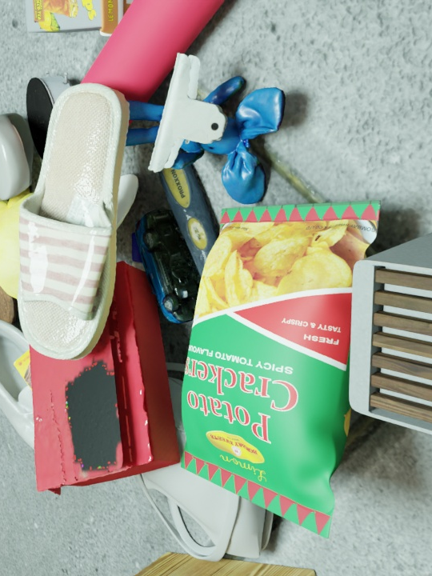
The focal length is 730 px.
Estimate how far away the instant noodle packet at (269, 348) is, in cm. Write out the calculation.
Edge pixels: (362, 201), (315, 533)
Physical span ≈ 28.5 cm
Span in the image = √((362 − 315)² + (533 − 201)²) = 335 px
Depth = focal length × physical span ÷ span in the image = 730 × 28.5 ÷ 335 = 62.1 cm
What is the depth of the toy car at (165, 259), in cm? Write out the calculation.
Edge pixels: (143, 215), (192, 320)
Physical span ≈ 11.9 cm
Span in the image = √((192 − 143)² + (320 − 215)²) = 116 px
Depth = focal length × physical span ÷ span in the image = 730 × 11.9 ÷ 116 = 74.9 cm
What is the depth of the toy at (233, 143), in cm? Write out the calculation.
Edge pixels: (129, 129), (278, 129)
Physical span ≈ 13.9 cm
Span in the image = 278 − 129 = 149 px
Depth = focal length × physical span ÷ span in the image = 730 × 13.9 ÷ 149 = 68.1 cm
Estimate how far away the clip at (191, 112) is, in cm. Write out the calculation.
Edge pixels: (188, 54), (157, 172)
Physical span ≈ 10.5 cm
Span in the image = √((188 − 157)² + (172 − 54)²) = 122 px
Depth = focal length × physical span ÷ span in the image = 730 × 10.5 ÷ 122 = 62.8 cm
